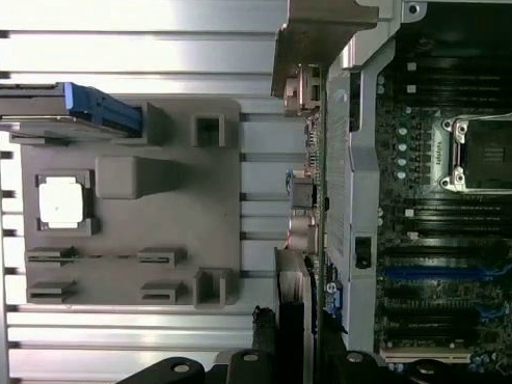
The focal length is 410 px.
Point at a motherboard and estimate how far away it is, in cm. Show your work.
Pixel: (492, 145)
Edges: (492, 371), (493, 58)
Size in pixels = √((493 - 492)² + (371 - 58)²) = 313 px
Physical size ≈ 31.0 cm
Depth = focal length · physical size / size in pixels = 410 · 31.0 / 313 = 40.6 cm
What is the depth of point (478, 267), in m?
0.401
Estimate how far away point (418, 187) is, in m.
0.397
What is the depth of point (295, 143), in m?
0.415
